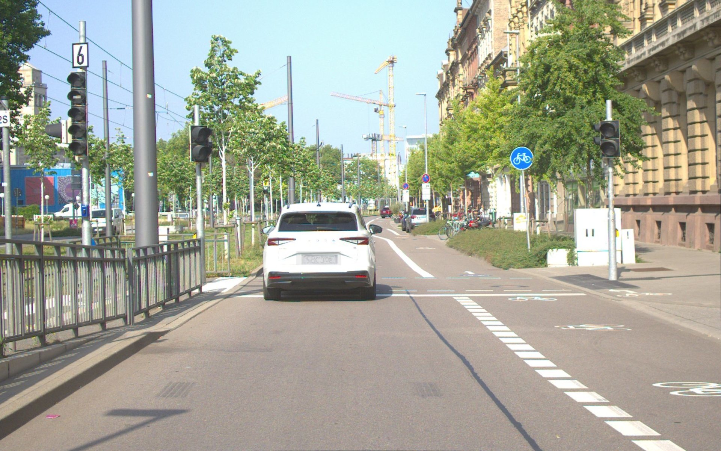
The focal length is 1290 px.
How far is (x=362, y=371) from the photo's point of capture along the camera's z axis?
1157cm

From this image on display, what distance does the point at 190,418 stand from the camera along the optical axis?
9.09 meters

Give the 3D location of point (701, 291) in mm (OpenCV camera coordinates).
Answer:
(5697, 1159, 21369)

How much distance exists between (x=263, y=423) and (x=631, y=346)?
19.7ft

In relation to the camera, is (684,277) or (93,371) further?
(684,277)

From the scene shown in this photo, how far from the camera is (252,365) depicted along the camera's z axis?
12067mm

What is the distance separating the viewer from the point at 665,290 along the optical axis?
21860 mm

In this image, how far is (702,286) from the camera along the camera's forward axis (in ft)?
73.9

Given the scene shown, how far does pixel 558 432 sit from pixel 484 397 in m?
1.55

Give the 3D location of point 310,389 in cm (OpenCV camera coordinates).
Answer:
(-39, 136, 1048)

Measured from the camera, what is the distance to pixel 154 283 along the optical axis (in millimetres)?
17189

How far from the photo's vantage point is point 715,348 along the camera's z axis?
13.4 metres

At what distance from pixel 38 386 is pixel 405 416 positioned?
2.83m

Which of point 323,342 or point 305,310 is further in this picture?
point 305,310

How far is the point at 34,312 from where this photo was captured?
11.3 m

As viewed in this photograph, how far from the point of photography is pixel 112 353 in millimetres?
12020

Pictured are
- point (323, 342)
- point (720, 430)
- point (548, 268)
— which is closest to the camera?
point (720, 430)

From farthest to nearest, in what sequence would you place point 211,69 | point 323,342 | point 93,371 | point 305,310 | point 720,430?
point 211,69
point 305,310
point 323,342
point 93,371
point 720,430

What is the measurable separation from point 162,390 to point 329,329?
17.0ft

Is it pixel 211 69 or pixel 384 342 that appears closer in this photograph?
pixel 384 342

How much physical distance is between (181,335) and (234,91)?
20.6 metres

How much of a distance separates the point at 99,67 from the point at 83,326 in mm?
8450

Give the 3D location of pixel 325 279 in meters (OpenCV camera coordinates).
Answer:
(-0.50, 0.88, 19.60)
